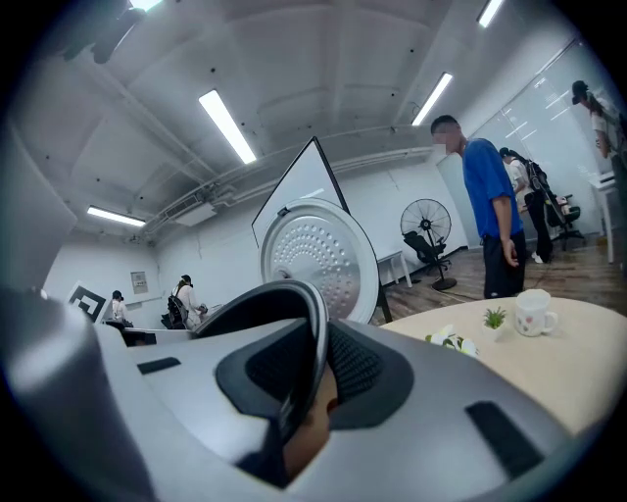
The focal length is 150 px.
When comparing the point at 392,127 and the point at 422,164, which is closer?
the point at 392,127

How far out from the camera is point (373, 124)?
9.354ft

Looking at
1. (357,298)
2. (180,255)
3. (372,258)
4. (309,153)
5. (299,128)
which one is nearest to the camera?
(372,258)

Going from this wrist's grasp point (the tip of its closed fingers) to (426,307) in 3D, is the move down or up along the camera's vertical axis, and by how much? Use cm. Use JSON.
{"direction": "down", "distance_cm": 74.0}

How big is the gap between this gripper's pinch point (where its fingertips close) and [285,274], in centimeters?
19.4

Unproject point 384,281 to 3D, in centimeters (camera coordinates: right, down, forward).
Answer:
(142.2, 74.2, 298.8)

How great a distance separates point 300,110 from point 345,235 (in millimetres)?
3197

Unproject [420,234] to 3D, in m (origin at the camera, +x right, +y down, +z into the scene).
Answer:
(1.963, -0.244, 2.506)

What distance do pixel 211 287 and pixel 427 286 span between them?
4.436 m

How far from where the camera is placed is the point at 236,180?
8.643 ft

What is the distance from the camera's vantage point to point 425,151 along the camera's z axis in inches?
111.27

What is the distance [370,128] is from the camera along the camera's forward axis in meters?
2.170

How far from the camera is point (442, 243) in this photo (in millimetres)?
2513

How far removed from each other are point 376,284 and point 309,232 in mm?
139

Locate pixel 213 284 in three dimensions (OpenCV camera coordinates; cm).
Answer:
(-243.0, 85.9, 292.3)

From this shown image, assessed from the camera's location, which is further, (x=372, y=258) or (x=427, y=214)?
(x=427, y=214)

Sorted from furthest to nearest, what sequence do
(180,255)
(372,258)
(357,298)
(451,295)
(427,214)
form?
(180,255)
(427,214)
(451,295)
(357,298)
(372,258)

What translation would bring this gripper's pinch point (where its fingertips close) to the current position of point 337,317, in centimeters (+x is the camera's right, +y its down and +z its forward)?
(3.8, 6.2, 12.2)

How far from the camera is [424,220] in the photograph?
199.1 cm

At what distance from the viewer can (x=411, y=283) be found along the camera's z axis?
2571 mm

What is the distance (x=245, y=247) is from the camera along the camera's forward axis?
3018 mm

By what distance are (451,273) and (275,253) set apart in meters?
3.181

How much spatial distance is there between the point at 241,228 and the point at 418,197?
13.958ft

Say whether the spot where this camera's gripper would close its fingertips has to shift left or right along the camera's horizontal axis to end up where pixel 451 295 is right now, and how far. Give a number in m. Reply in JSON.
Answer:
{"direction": "right", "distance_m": 1.806}

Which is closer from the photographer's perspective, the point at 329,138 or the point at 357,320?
the point at 357,320

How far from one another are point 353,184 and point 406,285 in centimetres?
245.0

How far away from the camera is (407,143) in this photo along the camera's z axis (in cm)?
299.9
